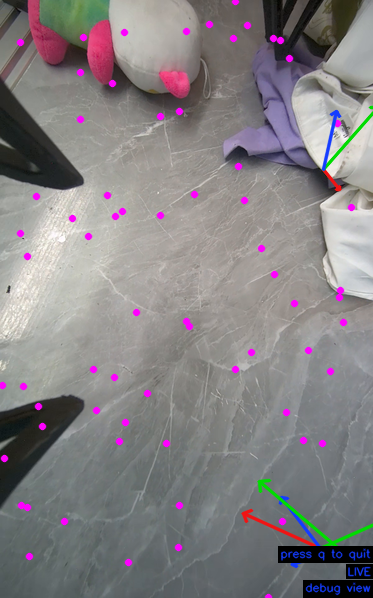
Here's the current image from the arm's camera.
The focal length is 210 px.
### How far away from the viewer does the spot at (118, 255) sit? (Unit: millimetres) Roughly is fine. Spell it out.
Two hundred sixty-three millimetres.

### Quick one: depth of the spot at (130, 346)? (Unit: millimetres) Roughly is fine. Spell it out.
Two hundred forty-nine millimetres.

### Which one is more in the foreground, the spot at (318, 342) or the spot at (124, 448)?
The spot at (124, 448).

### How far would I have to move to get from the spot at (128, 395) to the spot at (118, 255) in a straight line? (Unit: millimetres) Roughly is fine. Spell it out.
One hundred sixty-eight millimetres.

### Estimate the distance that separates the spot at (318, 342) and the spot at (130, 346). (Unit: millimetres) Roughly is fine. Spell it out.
Two hundred forty-four millimetres.

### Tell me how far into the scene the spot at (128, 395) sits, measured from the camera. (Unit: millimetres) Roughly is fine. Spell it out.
Two hundred forty millimetres.

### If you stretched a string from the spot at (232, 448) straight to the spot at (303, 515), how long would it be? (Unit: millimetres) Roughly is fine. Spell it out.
One hundred twenty millimetres.

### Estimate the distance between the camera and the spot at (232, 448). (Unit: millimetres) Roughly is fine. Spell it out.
Two hundred fifty-three millimetres.

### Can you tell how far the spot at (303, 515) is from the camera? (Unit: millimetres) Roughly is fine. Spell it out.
Two hundred fifty-eight millimetres.

